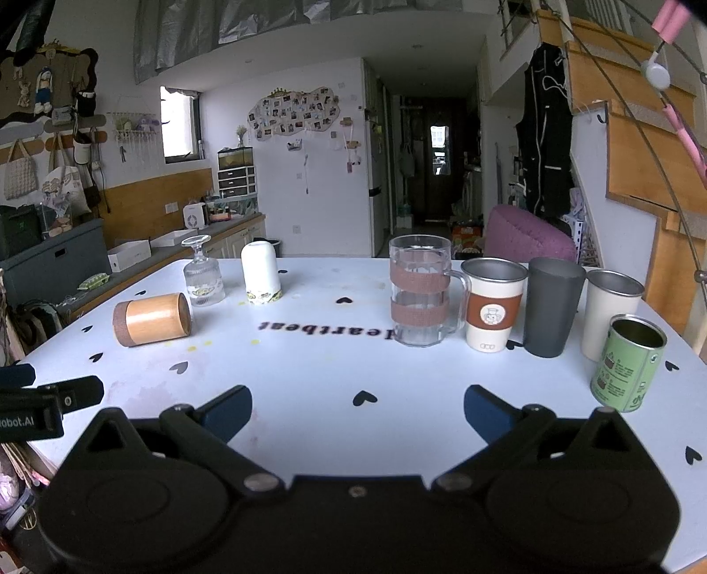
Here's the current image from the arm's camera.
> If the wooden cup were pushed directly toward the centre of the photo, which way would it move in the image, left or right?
right
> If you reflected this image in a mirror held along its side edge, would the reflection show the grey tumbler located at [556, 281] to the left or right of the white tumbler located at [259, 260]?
left
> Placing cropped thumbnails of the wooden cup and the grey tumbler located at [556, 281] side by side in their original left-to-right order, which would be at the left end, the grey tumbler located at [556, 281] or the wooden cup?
the wooden cup
